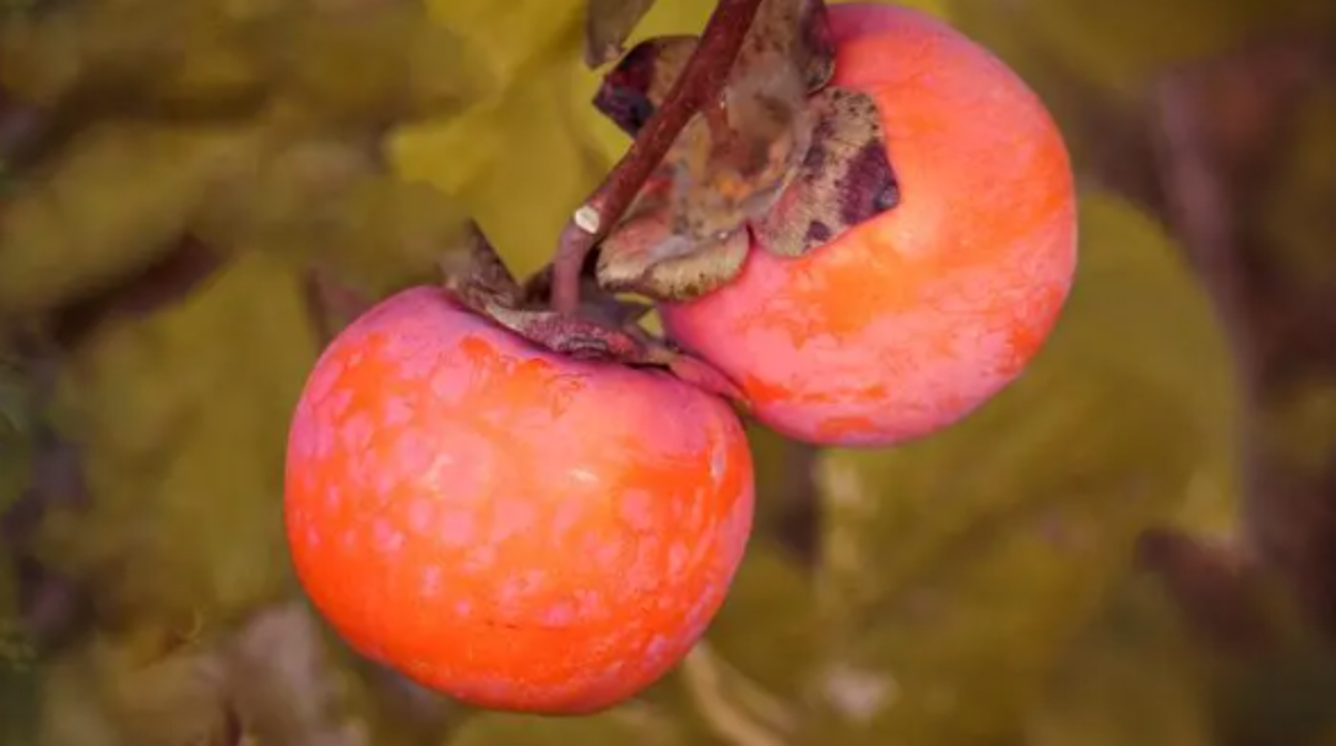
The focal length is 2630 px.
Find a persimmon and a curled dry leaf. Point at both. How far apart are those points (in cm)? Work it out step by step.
Persimmon: pixel (509, 506), depth ≈ 38.5 cm
Curled dry leaf: pixel (577, 329), depth ≈ 39.8 cm
Difference across the image ≈ 2.8 cm
Depth difference = 39.8 - 38.5 = 1.3 cm
Straight-line distance = √(difference across the image² + depth difference²) = √(2.8² + 1.3²) = 3.1 cm
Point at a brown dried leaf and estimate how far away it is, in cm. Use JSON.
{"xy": [833, 177], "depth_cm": 39.9}
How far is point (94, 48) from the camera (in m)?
0.50
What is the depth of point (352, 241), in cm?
50.4
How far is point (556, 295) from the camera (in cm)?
40.9
